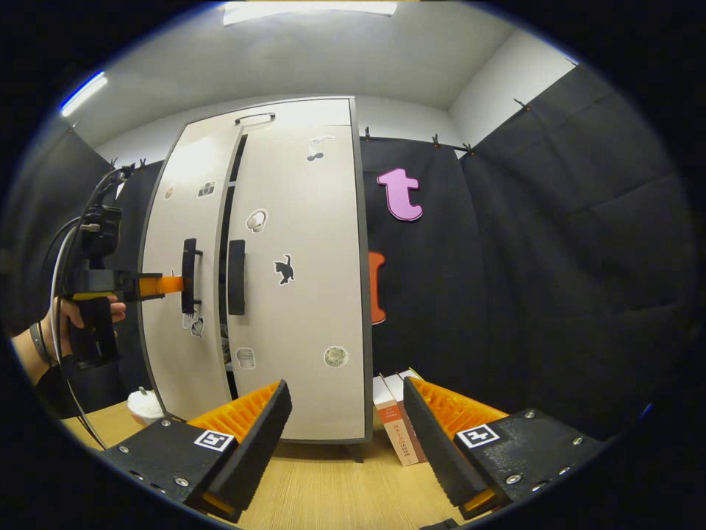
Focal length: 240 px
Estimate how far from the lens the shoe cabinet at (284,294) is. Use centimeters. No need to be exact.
~40 cm
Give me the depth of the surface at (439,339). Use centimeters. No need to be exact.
~86 cm
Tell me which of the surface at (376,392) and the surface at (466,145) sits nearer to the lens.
The surface at (376,392)
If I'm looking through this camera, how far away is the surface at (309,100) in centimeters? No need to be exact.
~52 cm
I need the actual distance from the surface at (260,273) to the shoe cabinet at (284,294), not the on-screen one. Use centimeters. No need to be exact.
~6 cm
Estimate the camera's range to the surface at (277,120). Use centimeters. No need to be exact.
~49 cm
